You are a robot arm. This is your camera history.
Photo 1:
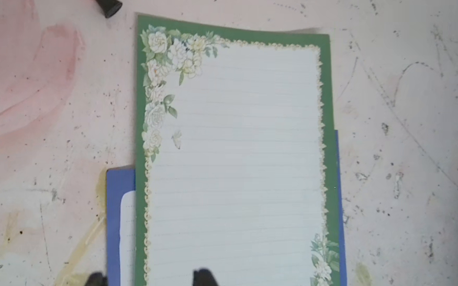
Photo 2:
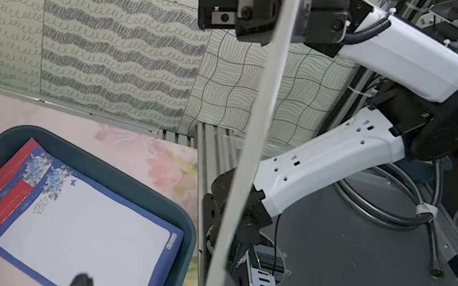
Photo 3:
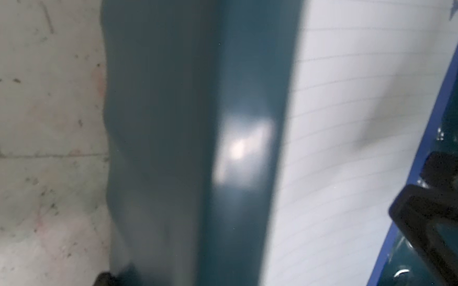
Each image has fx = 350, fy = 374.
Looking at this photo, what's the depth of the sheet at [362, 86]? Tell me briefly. 5.4 in from the camera.
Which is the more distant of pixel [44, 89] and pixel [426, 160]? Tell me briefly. Probably pixel [426, 160].
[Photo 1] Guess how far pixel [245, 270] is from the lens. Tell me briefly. Depth: 11.4 in.
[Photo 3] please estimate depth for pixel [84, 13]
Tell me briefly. 3.2 in from the camera.
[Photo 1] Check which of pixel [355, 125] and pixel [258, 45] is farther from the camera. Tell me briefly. I think pixel [355, 125].
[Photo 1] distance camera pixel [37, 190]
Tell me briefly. Pixel [37, 190] sits about 8.5 in away.
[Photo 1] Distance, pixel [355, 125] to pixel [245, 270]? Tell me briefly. Approximately 6.1 in.
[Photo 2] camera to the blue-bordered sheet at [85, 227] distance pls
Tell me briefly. Estimated at 21.1 in.
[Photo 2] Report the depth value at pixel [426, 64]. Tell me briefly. 17.4 in or so.
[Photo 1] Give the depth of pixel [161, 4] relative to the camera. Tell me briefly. That's 10.2 in.
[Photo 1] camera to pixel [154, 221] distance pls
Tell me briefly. Pixel [154, 221] sits about 10.0 in away.
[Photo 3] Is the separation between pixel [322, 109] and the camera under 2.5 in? no
